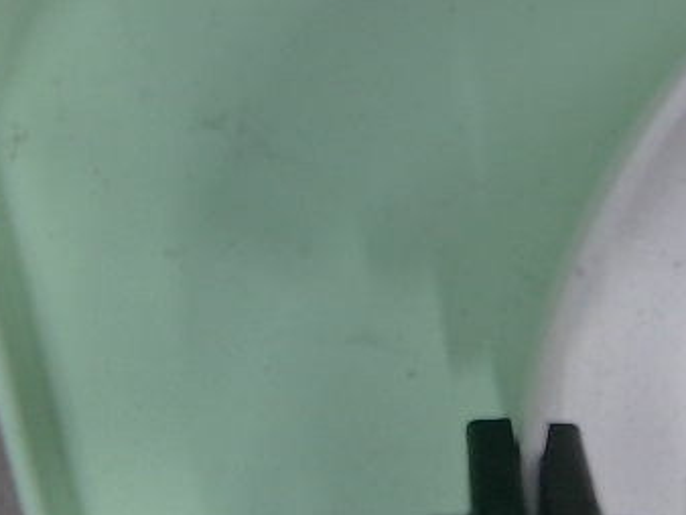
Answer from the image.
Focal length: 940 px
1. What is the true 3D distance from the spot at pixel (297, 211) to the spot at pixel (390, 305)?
2.5 cm.
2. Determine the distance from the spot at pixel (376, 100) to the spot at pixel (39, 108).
5.4 cm.
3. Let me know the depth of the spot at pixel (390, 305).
17.2 cm.
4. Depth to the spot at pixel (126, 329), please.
16.1 cm.
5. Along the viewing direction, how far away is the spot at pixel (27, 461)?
15.9 cm.
